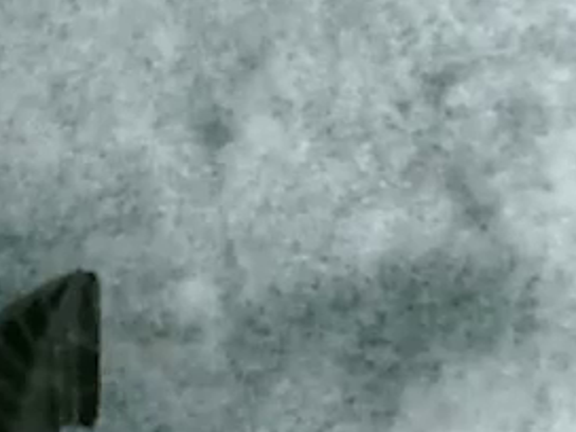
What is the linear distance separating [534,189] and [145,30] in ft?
0.197

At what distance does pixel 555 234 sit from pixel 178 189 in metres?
0.053

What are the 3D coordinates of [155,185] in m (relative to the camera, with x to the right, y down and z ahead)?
(-0.019, -0.004, 0.135)

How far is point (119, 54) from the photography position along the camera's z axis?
0.135 m

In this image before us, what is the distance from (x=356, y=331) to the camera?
0.137m

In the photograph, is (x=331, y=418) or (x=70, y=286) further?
(x=331, y=418)

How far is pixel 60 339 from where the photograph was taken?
0.358ft

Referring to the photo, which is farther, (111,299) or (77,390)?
(111,299)

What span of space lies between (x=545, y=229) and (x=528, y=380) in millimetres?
21

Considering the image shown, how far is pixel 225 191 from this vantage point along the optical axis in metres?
0.136

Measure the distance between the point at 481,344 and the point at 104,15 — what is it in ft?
0.231

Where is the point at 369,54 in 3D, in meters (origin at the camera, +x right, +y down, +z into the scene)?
(0.012, -0.023, 0.139)

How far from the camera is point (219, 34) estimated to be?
13.6cm

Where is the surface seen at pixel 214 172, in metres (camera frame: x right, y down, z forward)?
(-0.010, -0.006, 0.136)

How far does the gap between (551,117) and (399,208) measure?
0.026m

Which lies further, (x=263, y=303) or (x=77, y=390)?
(x=263, y=303)

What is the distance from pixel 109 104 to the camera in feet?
0.440

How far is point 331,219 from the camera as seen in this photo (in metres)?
0.137

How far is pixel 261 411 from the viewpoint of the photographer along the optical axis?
0.443 feet

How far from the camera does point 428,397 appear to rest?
0.138 meters
